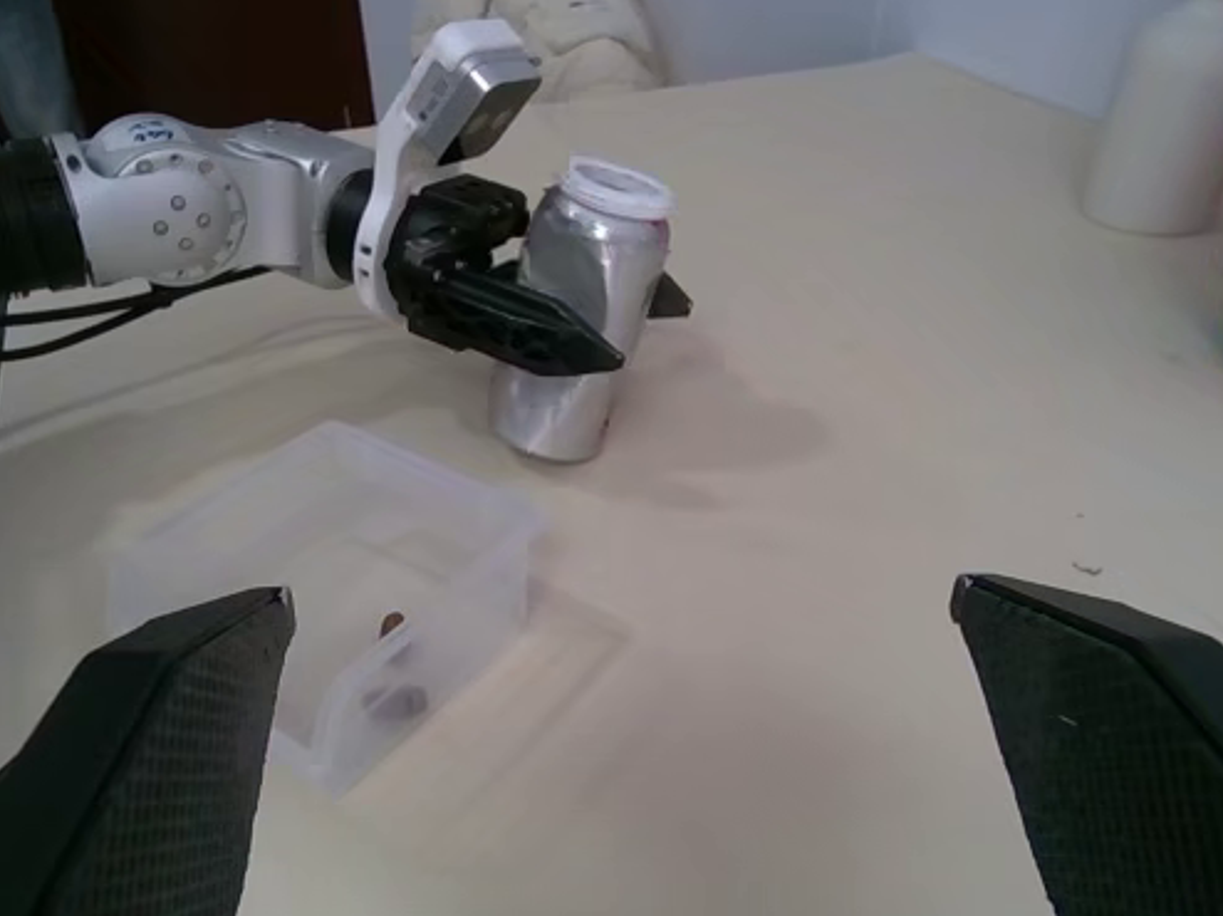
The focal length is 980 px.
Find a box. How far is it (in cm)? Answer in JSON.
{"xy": [335, 587], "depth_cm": 35.7}
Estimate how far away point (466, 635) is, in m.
0.31
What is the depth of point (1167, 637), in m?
0.07
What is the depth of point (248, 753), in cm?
8.8
